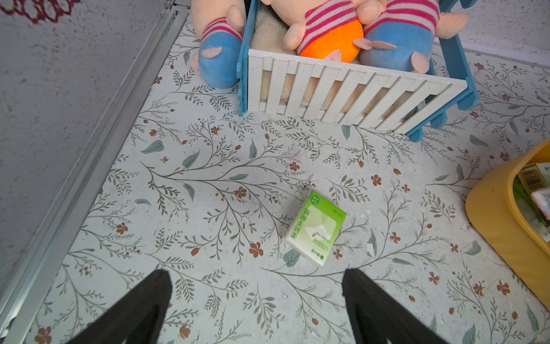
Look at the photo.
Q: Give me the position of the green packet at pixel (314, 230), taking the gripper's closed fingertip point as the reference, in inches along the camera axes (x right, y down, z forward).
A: (2.5, 0.7, 5.5)
